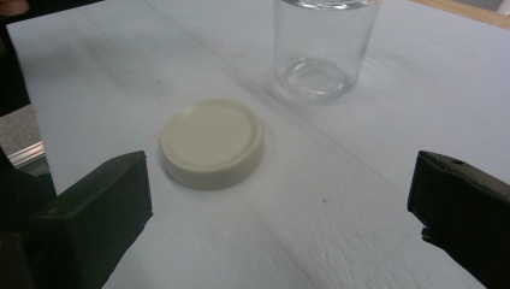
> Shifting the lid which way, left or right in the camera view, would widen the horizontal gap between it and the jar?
left
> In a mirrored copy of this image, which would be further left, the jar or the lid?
the jar
